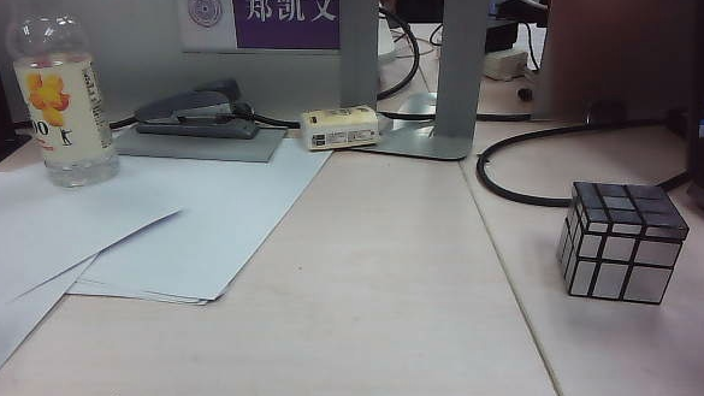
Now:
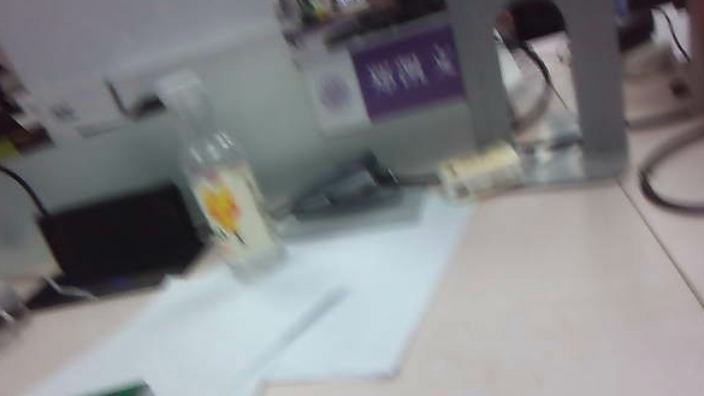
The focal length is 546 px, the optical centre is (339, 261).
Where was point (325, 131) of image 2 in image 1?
[187, 45]
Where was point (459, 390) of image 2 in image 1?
[277, 322]
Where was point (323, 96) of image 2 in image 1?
[191, 8]
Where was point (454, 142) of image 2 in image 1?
[320, 92]
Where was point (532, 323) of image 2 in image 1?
[359, 270]
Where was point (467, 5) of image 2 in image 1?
out of view
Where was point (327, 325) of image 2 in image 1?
[152, 244]
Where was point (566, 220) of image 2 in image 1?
[408, 186]
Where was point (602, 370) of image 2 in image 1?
[412, 318]
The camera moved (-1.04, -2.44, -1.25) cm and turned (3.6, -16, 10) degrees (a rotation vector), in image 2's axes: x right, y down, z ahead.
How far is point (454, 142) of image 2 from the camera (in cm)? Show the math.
Match in image 1: (320, 92)
Lens distortion: small
Without the rotation = (320, 92) rotated by (-3.6, 16, -10) degrees = (447, 118)
Disparity in y = 118 − 142 = -24 px
Pixels from centre = 118 − 261 = -143 px
Depth = (focal length × move down − pixels from centre × move ahead) / disparity = (546 × (-2.44) − (-143) × (-1.25)) / (-24) = (-1332.24 − 178.75) / (-24) = -1510.99 / (-24) = 63.0 cm
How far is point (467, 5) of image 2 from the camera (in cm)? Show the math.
Match in image 1: out of view, so can't triangulate
Depth ≈ 55.3 cm
